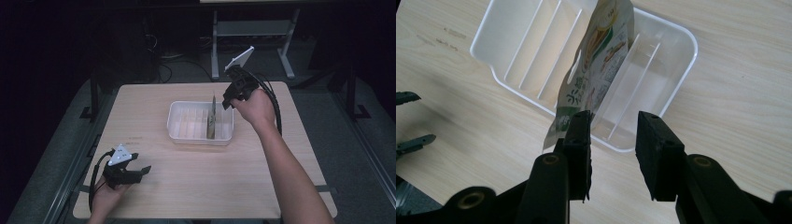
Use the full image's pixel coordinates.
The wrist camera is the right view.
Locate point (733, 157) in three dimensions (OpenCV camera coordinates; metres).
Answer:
(0.181, 0.060, 0.261)

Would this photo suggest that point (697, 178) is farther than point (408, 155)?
No

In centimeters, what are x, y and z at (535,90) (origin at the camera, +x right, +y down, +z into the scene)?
(-8.5, -3.0, 29.6)

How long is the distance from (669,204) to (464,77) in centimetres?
39.0

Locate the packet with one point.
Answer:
[602,60]

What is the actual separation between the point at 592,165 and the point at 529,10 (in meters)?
0.24

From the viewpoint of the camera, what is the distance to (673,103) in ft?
0.91

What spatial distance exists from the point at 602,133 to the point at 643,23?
0.513ft

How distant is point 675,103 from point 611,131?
96mm

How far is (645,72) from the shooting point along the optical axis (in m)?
0.28

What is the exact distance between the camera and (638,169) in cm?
28.7

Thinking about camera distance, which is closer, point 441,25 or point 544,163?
point 544,163

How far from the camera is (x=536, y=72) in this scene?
0.28 metres

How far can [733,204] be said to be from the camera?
5.1 cm

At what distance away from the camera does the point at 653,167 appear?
78 millimetres

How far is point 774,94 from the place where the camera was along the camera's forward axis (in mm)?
252

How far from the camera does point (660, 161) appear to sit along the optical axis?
0.07 metres

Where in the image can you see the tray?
(681, 70)
